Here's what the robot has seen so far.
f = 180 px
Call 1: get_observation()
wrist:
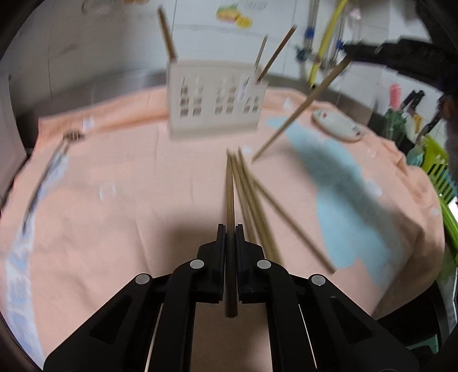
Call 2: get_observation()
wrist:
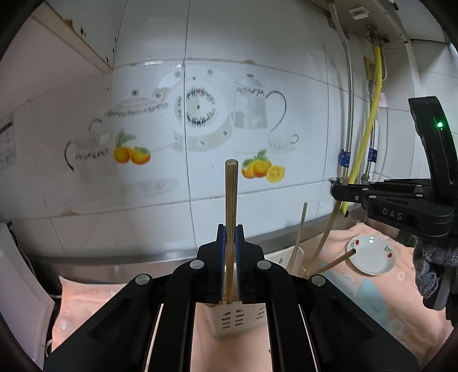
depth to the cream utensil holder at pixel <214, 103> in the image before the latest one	28 cm.
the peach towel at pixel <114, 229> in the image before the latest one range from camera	16 cm.
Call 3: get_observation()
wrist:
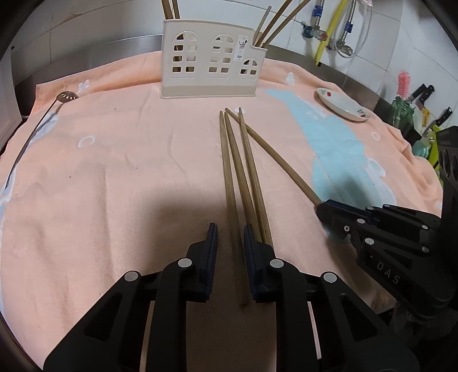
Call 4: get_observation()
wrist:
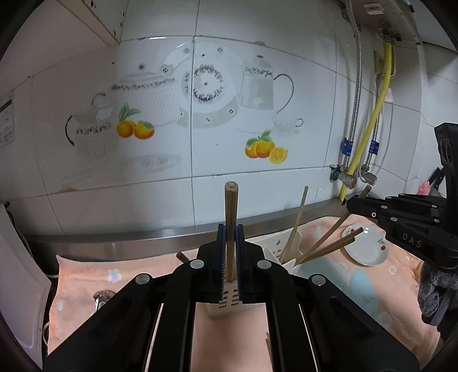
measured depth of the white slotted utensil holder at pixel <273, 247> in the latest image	31 cm.
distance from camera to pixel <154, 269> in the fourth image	32 cm.
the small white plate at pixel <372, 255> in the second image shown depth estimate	39 cm.
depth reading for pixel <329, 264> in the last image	39 cm.
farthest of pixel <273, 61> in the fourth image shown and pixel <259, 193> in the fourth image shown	Pixel <259, 193> in the fourth image shown.
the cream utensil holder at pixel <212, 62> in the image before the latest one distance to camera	24 cm.
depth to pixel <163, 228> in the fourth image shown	34 cm.
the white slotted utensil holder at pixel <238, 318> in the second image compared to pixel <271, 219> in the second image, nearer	The white slotted utensil holder at pixel <238, 318> in the second image.
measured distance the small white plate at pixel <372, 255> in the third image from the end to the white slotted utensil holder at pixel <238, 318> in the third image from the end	47 cm.
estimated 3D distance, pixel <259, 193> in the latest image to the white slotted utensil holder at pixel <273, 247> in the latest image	12 cm.
